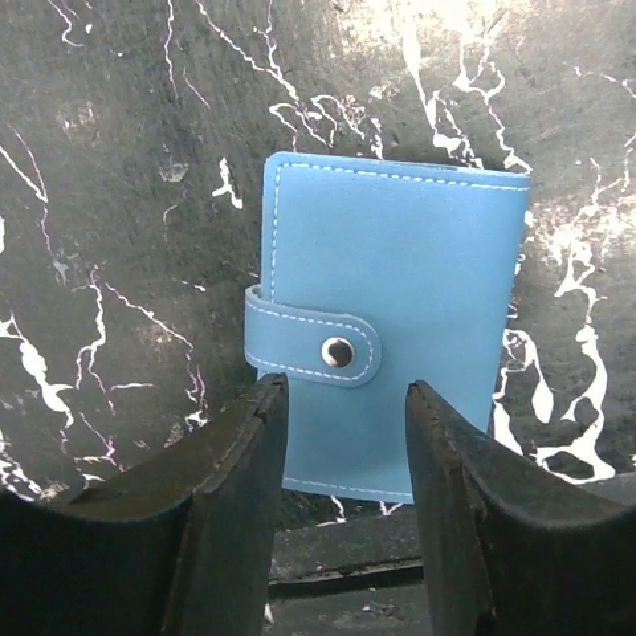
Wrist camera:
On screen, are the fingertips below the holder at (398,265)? Yep
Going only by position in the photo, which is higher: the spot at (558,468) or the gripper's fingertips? The gripper's fingertips
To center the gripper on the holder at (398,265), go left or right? Right
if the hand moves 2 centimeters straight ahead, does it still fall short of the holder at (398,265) Yep
